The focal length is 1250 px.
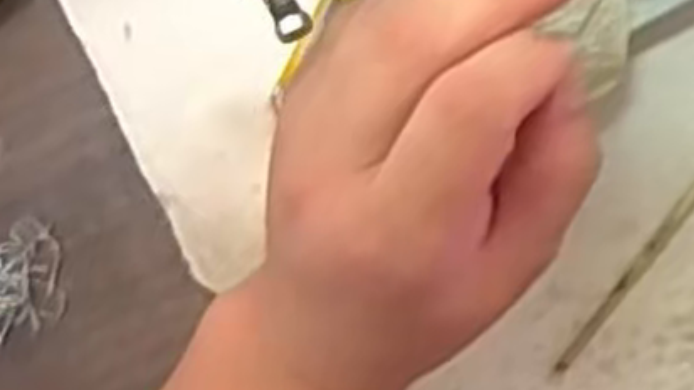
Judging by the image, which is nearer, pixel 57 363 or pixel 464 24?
pixel 464 24

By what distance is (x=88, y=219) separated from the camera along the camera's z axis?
1.537 ft

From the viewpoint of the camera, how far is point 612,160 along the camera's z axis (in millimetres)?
432

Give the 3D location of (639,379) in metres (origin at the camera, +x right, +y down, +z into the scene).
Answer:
(0.101, 0.063, 0.426)

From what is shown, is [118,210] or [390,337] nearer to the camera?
[390,337]

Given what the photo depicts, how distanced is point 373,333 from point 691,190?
5.96 inches

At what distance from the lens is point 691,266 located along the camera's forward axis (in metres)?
0.426

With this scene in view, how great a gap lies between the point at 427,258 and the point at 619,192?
0.146 metres

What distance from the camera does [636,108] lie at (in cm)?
43.2

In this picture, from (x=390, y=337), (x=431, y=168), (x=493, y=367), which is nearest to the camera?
(x=431, y=168)

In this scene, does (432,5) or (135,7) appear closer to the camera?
(432,5)

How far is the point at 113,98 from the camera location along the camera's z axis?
18.10 inches

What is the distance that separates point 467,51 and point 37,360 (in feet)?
0.787

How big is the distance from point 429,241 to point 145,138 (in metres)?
0.182

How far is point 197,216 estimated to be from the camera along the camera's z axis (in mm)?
453

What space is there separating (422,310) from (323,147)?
0.050 m

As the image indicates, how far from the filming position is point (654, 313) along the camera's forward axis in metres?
0.427

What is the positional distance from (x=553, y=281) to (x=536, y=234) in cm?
10.3

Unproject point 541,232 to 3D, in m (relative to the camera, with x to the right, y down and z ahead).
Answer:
(0.052, 0.010, 0.334)

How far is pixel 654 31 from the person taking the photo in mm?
419

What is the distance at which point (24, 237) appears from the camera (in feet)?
1.531

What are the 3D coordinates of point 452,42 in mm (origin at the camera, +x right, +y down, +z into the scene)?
(25, -36, 298)

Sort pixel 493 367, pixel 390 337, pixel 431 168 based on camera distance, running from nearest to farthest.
1. pixel 431 168
2. pixel 390 337
3. pixel 493 367
